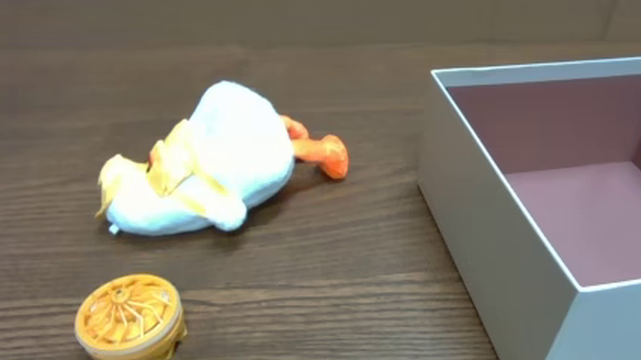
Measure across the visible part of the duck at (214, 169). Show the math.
Physical size ~ 7.6 cm
Opposite edges: (190, 117), (241, 225)
Size in the image = sqrt((241 - 190)**2 + (225 - 117)**2) = 119 px
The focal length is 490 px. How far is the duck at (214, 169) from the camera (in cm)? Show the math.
Distance from the camera = focal length * physical size / size in the image = 490 * 7.6 / 119 = 31.3 cm
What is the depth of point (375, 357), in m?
0.266
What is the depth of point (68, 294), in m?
0.290
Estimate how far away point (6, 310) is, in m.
0.279
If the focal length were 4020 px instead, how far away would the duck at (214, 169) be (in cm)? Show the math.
Distance from the camera = focal length * physical size / size in the image = 4020 * 7.6 / 119 = 256.7 cm
